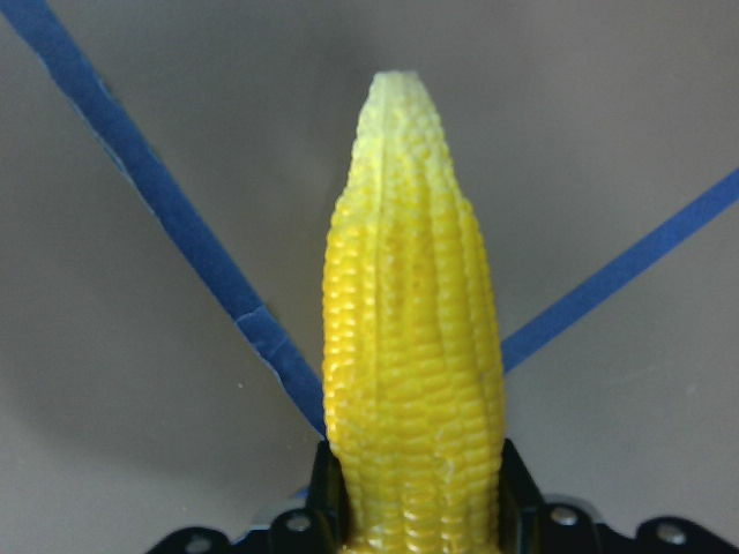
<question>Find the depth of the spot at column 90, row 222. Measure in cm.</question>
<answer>14.5 cm</answer>
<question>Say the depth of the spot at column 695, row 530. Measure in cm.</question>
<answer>10.0 cm</answer>
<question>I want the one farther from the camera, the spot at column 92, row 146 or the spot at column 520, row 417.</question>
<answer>The spot at column 520, row 417</answer>
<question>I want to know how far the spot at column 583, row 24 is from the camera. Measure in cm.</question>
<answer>16.8 cm</answer>
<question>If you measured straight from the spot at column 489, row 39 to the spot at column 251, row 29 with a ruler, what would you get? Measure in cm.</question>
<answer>7.0 cm</answer>
